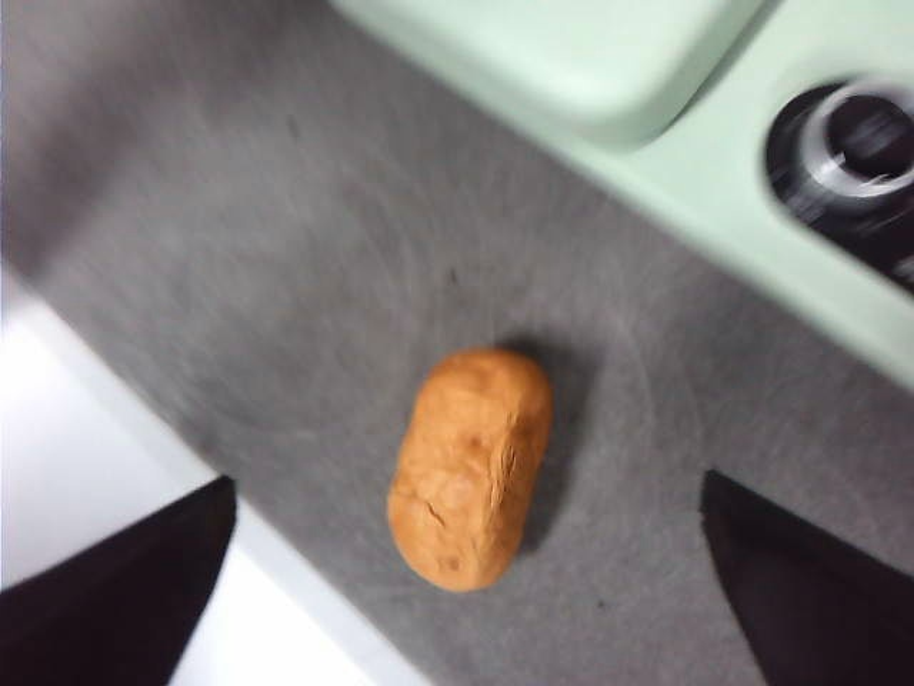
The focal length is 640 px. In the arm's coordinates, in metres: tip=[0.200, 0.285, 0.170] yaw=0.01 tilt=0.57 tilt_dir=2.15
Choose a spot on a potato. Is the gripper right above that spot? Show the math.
Potato: pixel (477, 435)
Spot straight below the gripper: (585, 451)
Offset right in the image ≈ -0.030 m
Offset up in the image ≈ 0.007 m
Image right, in the arm's axes = (cos(yaw), sin(yaw)) = (cos(0.01), sin(0.01)) = (1.000, 0.010)
Image up, in the arm's axes = (-sin(yaw), cos(yaw)) = (-0.010, 1.000)
Move = offset right × image right + offset up × image up = -0.030 × (1.000, 0.010) + 0.007 × (-0.010, 1.000) = (-0.030, 0.007) m
New position = tip + move = (0.200, 0.285) + (-0.030, 0.007) = (0.170, 0.292) m
Distance to move = √((-0.030)² + 0.007²) = 0.031 m
Lined up (within 0.02 m)? 0.031 ≥ 0.02, so no
